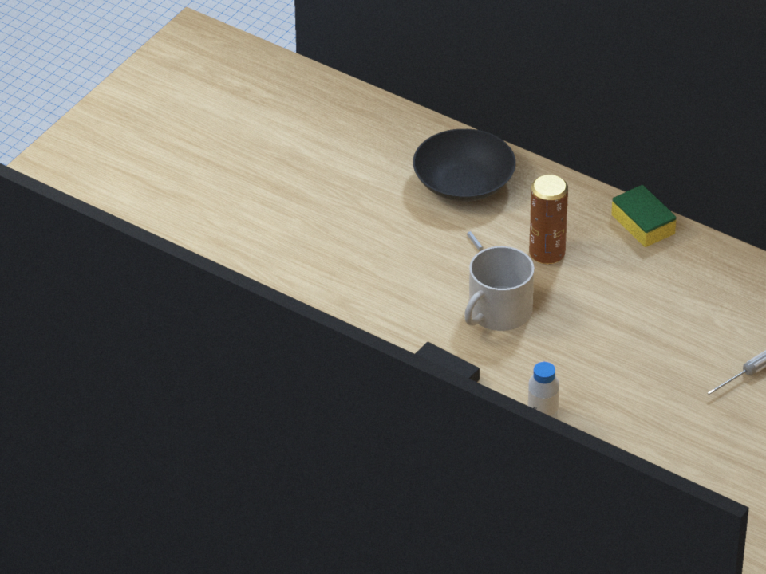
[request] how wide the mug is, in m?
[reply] 0.09m
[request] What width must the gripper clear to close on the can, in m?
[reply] 0.05m
